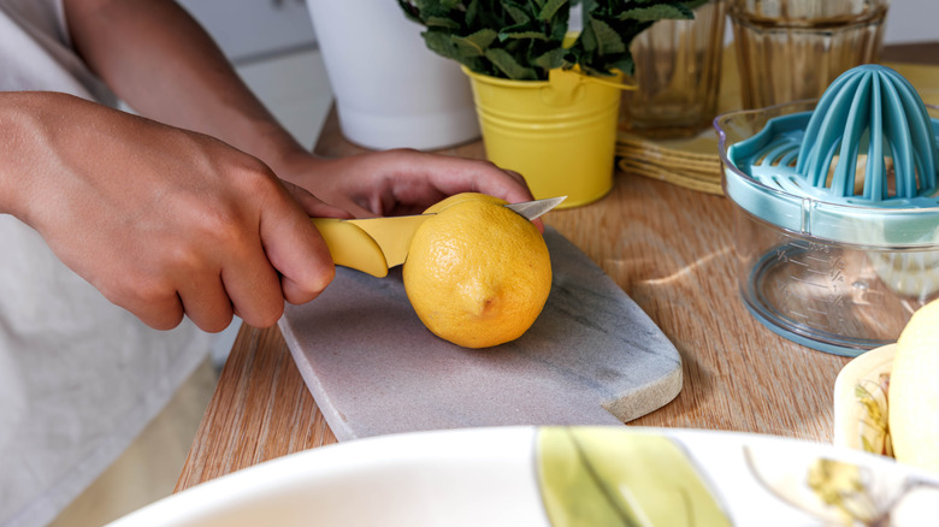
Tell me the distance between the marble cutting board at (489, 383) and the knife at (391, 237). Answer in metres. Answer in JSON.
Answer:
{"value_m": 0.089}
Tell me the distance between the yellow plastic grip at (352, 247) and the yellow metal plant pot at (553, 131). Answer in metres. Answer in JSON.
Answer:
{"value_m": 0.184}
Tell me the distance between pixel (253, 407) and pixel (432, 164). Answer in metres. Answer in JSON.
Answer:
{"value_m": 0.168}
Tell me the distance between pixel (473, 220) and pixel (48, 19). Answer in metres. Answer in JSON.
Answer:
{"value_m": 0.352}
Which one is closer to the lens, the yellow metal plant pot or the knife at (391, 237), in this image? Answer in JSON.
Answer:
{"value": "knife"}
